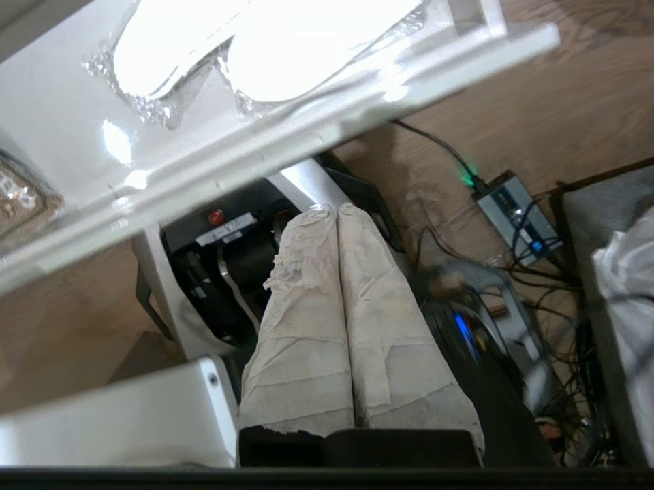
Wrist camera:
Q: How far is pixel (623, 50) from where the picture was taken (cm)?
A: Approx. 86.5 cm.
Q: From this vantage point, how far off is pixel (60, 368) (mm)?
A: Approx. 1339 mm.
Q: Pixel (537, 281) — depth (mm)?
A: Approx. 1131 mm.
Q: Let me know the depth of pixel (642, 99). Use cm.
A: Approx. 90.4 cm.
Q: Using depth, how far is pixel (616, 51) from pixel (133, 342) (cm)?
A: Approx. 140.7 cm.
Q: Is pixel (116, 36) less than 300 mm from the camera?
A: No.
